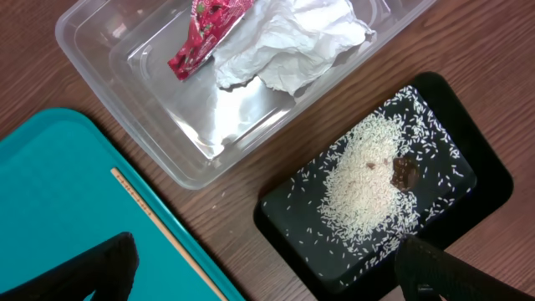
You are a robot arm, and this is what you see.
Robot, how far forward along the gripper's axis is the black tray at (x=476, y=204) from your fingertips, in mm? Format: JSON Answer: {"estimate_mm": 214}
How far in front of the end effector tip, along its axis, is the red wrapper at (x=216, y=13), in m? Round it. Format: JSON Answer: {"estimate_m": 0.25}
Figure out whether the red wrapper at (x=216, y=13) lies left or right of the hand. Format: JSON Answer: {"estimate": "left"}
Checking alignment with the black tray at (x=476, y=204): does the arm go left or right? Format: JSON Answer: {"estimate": "right"}
